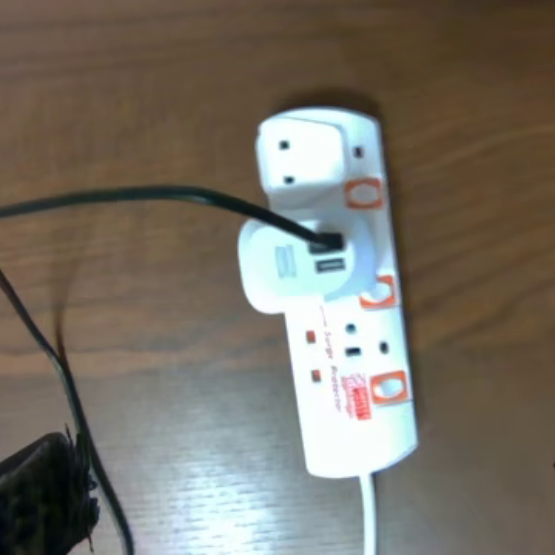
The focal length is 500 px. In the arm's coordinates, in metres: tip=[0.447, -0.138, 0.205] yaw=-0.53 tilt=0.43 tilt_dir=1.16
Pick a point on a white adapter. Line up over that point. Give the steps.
White adapter: at (330, 287)
Where the gripper would land: (330, 336)
Gap right in the image ≈ 0.001 m
Gap up in the image ≈ 0.028 m
Image right, in the arm's axes = (cos(yaw), sin(yaw)) = (cos(-0.53), sin(-0.53)) = (0.863, -0.506)
Image up, in the arm's axes = (-sin(yaw), cos(yaw)) = (0.506, 0.863)
Move = gap right * image right + gap up * image up = 0.001 * (0.863, -0.506) + 0.028 * (0.506, 0.863) = (0.015, 0.024) m
New position = tip + move = (0.447, -0.138) + (0.015, 0.024) = (0.462, -0.114) m
Length of the move = sqrt(0.015^2 + 0.024^2) = 0.028 m
Lined up already (within 0.02 m)? 0.028 >= 0.02, so no
